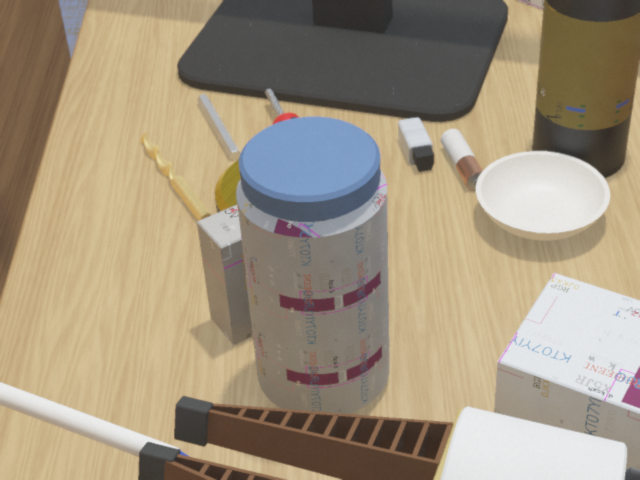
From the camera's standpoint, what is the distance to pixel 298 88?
2.766 ft

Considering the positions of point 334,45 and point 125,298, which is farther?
point 334,45

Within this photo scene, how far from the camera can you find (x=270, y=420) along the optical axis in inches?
20.16

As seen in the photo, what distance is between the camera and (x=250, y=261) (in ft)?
1.87

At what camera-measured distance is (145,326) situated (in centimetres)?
68.2

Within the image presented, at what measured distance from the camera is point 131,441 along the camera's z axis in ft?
1.60

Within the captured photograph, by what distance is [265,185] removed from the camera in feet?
1.76

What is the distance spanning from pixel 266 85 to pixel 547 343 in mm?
352

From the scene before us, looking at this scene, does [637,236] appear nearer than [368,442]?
No

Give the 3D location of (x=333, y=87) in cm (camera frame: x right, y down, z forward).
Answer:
(0.9, -10.6, 84.2)

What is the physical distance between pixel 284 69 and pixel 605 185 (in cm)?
25.6

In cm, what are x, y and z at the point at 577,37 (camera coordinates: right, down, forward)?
(14.9, -11.7, 70.0)

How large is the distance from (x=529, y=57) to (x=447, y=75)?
0.238 ft

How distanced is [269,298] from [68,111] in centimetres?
34.1

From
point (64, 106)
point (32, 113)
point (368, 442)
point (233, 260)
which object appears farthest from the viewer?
point (32, 113)

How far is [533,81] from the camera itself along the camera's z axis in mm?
854

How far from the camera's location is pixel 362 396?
2.016 ft
